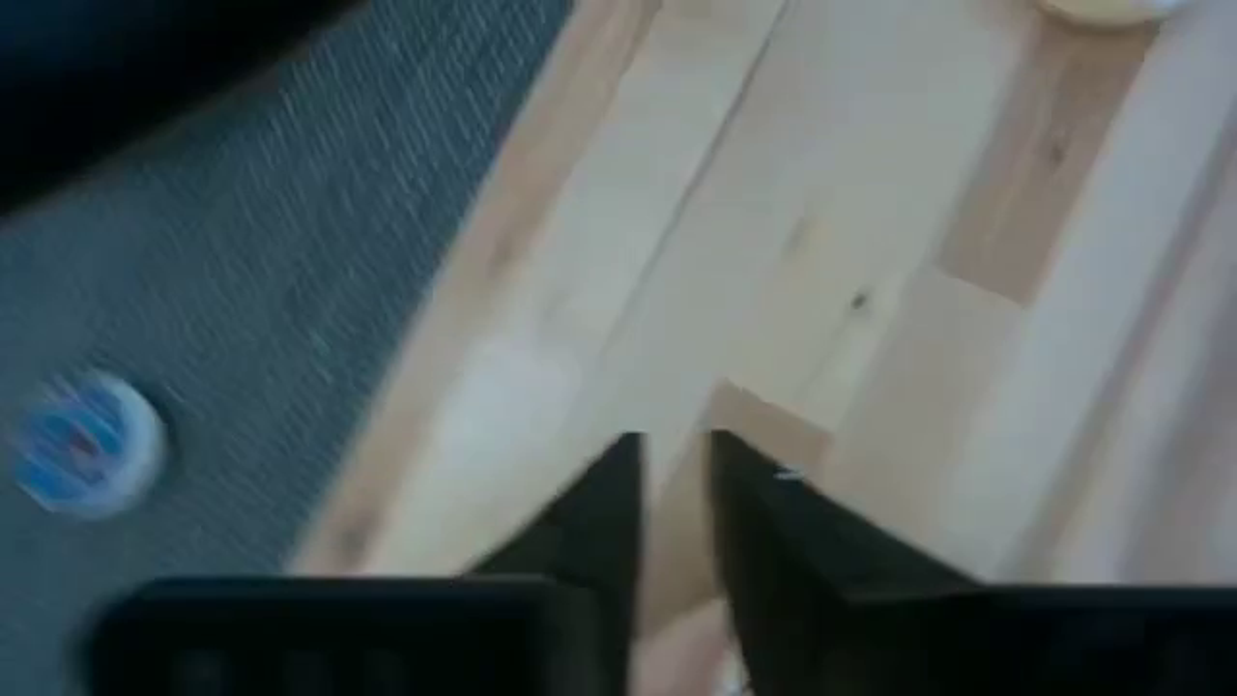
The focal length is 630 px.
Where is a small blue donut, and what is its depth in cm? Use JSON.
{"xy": [87, 443], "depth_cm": 23.3}
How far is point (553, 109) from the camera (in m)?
0.261
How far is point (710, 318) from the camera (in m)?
0.254
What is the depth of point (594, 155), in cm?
26.4
